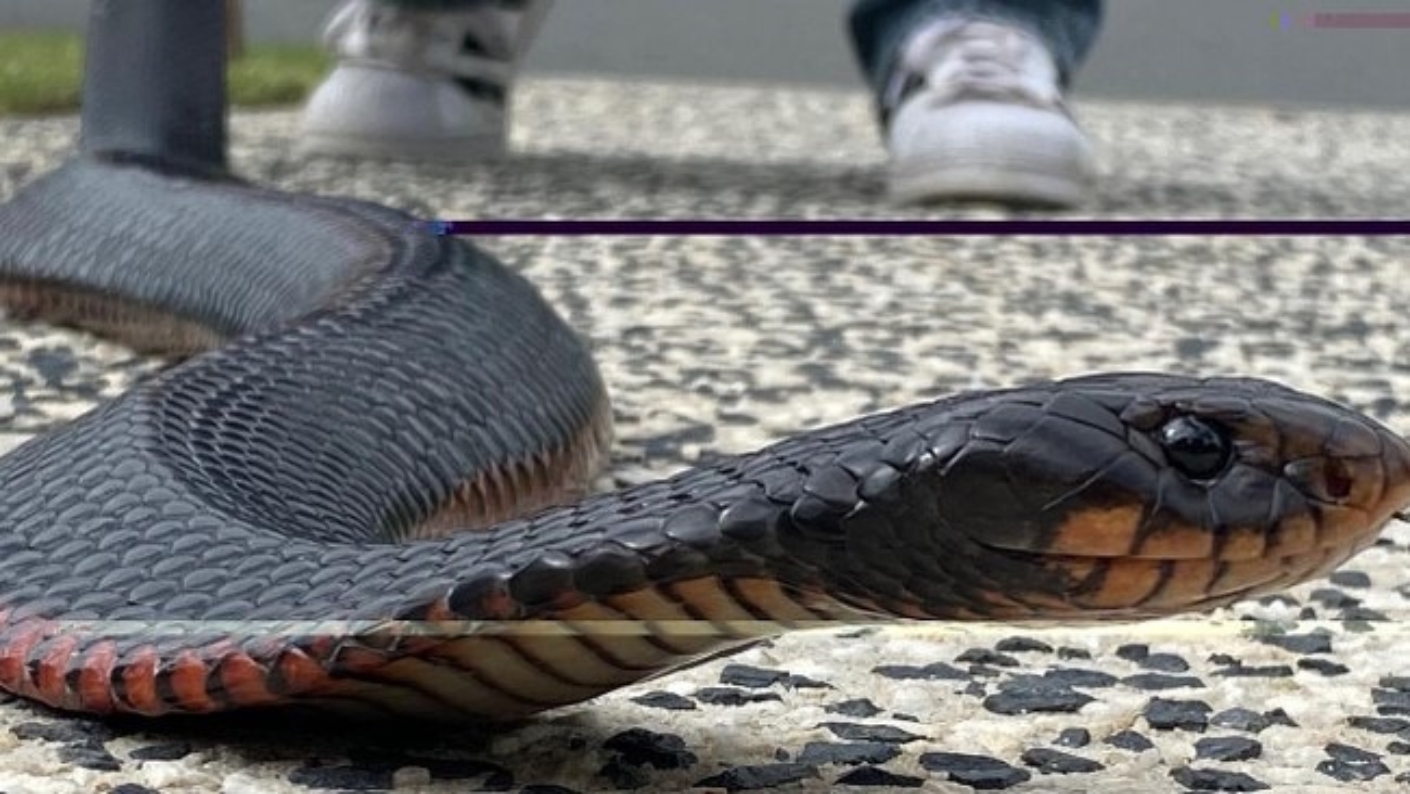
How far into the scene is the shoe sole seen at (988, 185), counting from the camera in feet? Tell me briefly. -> The z-distance from the camera to the shoe sole seen at (988, 185) is 7 feet.
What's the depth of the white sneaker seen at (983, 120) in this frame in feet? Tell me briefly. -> The estimated depth of the white sneaker seen at (983, 120) from the camera is 7 feet.
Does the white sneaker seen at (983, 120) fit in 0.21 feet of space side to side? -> No
